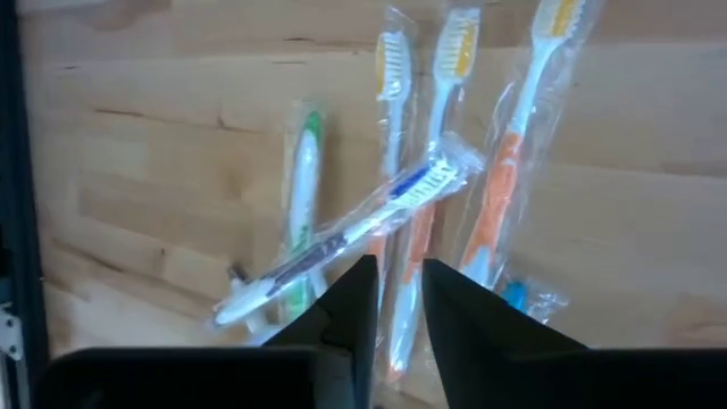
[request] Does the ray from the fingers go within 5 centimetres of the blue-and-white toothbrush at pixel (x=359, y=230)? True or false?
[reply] True
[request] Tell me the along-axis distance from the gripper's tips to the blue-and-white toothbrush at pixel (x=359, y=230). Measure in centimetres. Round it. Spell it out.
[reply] Ten centimetres
